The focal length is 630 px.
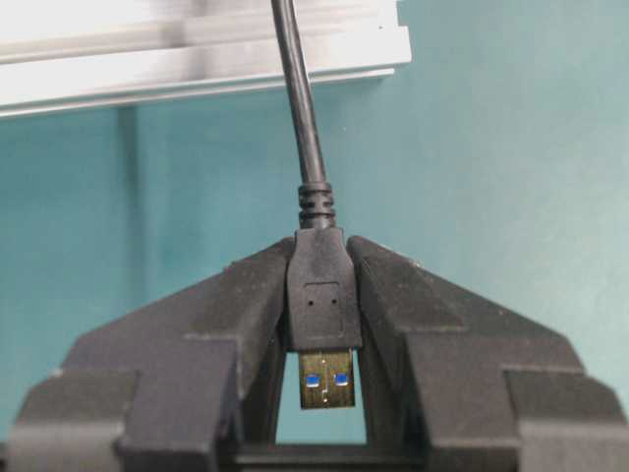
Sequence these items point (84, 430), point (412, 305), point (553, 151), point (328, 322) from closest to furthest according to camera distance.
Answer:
point (84, 430) → point (412, 305) → point (328, 322) → point (553, 151)

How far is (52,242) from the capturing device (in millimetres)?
211

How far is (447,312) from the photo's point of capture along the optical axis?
0.093 metres

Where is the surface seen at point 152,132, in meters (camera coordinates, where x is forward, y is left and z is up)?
(0.215, 0.052, 0.034)

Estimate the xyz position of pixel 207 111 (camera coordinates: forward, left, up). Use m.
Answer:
(0.217, 0.033, 0.042)

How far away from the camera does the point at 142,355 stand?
0.080m

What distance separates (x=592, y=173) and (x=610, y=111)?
25mm

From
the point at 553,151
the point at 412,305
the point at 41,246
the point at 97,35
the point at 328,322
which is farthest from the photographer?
the point at 553,151

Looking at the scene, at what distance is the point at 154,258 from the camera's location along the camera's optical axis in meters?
0.217

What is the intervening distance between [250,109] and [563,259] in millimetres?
132

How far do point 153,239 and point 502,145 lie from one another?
132 millimetres

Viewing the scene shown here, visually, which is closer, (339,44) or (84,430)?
(84,430)

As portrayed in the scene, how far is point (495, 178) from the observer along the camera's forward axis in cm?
23.4

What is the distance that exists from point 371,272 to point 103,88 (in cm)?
11.5

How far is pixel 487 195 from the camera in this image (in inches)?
9.20

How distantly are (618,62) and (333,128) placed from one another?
0.377 ft

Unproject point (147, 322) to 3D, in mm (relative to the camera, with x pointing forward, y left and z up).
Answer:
(93, 23, -13)

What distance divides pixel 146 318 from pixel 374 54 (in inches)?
5.34

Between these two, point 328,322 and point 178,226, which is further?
point 178,226

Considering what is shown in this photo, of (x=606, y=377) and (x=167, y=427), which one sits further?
(x=606, y=377)

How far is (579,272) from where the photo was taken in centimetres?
24.1

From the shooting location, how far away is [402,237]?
0.753 feet

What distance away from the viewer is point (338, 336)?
0.117 meters
